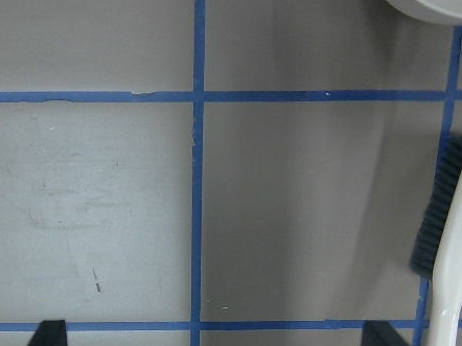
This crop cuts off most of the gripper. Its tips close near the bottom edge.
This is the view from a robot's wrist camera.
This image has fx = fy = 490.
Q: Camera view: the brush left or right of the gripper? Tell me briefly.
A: The brush? right.
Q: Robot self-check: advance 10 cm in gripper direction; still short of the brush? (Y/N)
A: Y
